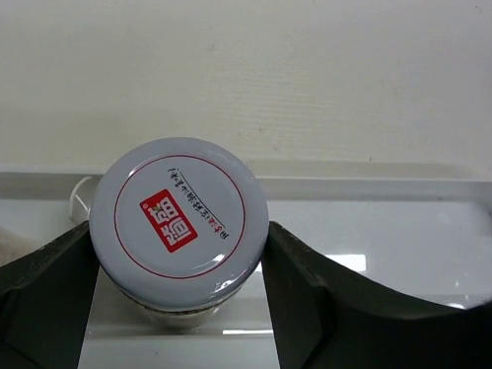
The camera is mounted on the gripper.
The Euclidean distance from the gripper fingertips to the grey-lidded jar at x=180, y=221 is 0.02 m.
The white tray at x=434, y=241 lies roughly 0.18 m from the fingertips.
